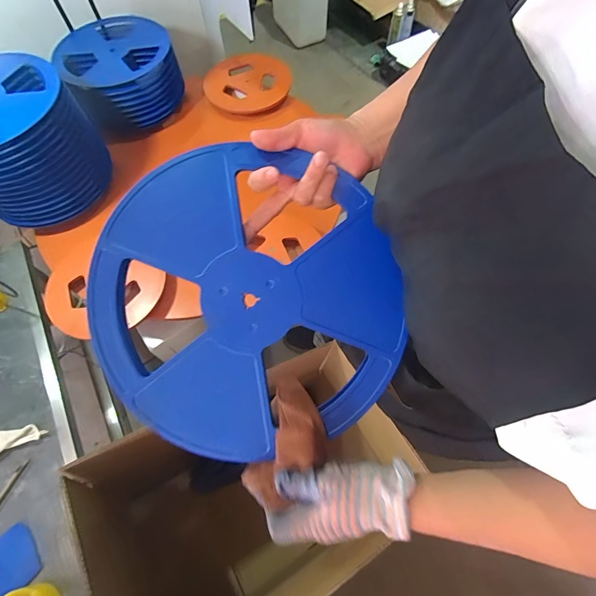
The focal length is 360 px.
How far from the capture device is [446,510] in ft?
0.97

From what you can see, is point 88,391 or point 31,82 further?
point 88,391

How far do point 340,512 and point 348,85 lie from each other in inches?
80.53

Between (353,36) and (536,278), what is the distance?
7.745ft

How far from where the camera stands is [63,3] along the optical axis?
1.11 m

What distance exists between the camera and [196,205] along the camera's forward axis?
370 millimetres

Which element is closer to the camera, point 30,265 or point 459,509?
point 459,509

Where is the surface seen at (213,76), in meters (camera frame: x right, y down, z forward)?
(-0.262, -0.692, 1.123)

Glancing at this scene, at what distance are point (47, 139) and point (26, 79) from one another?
0.13 metres

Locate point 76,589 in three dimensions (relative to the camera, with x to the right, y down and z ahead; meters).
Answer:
(-0.411, 0.539, 0.667)

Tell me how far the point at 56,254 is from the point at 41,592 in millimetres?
679

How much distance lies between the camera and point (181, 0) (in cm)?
133.9

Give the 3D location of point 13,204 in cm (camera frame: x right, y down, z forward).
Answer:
(-68.8, -22.5, 87.0)

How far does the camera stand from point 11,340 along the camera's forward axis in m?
0.87

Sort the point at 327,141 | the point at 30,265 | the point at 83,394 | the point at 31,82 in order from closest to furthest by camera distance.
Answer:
the point at 327,141
the point at 31,82
the point at 30,265
the point at 83,394

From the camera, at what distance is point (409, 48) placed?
71.00 inches

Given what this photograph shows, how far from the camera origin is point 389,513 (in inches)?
11.91

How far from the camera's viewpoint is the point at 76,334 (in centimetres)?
80.3

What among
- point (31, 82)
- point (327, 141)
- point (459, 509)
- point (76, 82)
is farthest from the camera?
point (76, 82)

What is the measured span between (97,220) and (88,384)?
0.55 meters

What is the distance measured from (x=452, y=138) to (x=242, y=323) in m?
0.24

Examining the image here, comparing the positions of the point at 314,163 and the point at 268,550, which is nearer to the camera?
the point at 314,163

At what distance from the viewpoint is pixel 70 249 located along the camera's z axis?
2.860ft
